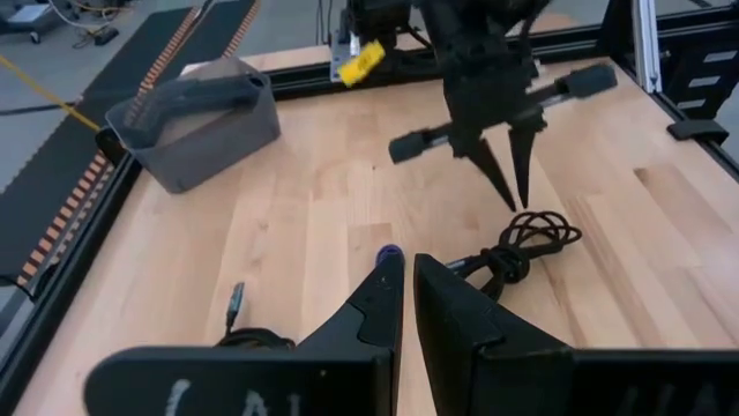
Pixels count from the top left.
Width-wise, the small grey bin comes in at 0.185 metres.
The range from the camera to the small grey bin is 0.452 metres.
